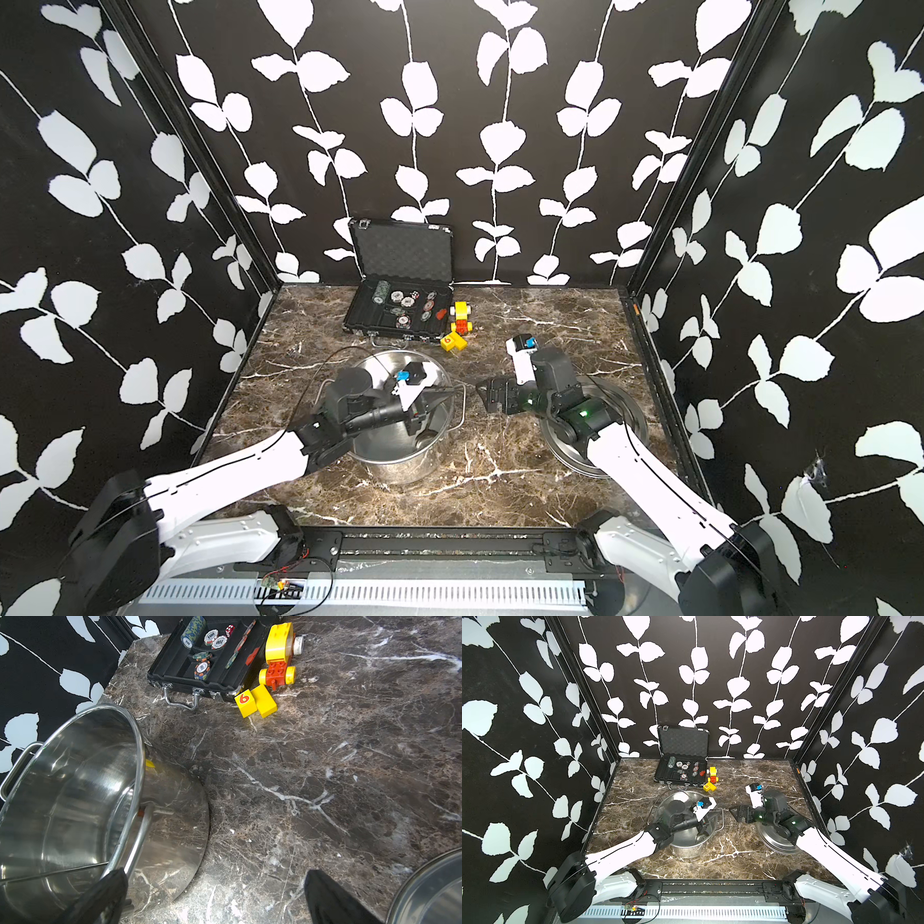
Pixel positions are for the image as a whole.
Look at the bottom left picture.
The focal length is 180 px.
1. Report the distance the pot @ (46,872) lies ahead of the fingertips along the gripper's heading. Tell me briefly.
Around 12.0 centimeters to go.
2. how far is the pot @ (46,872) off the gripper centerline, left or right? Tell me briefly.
Should be 25.1 centimeters left.
